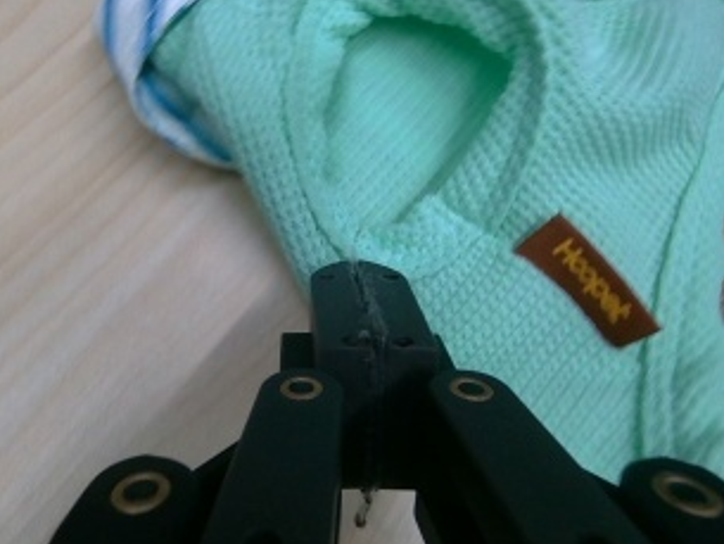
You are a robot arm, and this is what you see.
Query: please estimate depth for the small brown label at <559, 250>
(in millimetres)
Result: Its depth is about 112 millimetres.
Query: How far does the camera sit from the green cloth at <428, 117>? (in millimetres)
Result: Close to 132 millimetres.
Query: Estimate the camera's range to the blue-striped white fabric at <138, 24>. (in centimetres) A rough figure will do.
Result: Its depth is about 12 centimetres.
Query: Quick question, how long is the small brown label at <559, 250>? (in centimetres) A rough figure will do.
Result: Approximately 3 centimetres.
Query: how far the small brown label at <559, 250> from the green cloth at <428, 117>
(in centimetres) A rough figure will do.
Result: I get 5 centimetres.
